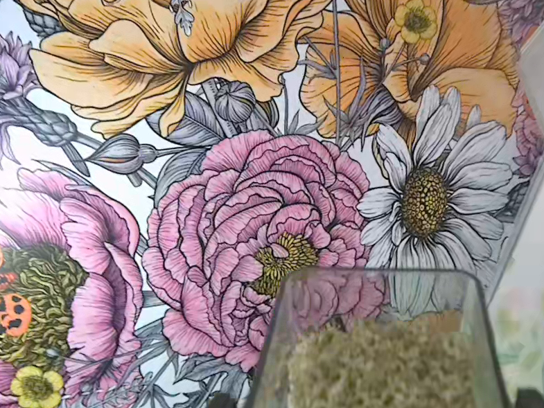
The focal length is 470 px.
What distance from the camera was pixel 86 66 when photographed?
1.858ft

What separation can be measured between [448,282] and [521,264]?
0.582 m

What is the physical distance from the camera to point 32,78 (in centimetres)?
56.6

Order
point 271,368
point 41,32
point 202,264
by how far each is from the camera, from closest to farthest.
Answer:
point 271,368
point 41,32
point 202,264

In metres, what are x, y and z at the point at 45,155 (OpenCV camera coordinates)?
(-0.246, -0.056, 0.592)

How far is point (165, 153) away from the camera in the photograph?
0.602 meters

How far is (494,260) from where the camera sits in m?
0.698

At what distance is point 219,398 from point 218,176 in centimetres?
52.8

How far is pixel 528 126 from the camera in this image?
2.087 ft

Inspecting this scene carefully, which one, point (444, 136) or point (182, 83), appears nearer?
point (182, 83)

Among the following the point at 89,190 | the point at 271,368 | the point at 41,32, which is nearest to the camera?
the point at 271,368

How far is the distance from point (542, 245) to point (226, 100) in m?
0.453

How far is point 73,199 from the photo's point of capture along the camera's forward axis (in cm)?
61.0

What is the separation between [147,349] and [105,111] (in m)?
0.292

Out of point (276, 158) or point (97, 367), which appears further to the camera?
point (97, 367)

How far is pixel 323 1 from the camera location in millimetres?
561

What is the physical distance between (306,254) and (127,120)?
0.904ft

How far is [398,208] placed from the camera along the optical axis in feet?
2.144

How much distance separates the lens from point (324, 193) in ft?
2.088

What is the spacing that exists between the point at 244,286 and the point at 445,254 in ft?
0.974

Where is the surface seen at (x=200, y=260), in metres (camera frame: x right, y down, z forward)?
(-0.084, 0.064, 0.647)

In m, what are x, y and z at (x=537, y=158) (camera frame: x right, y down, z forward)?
(0.411, -0.063, 0.654)
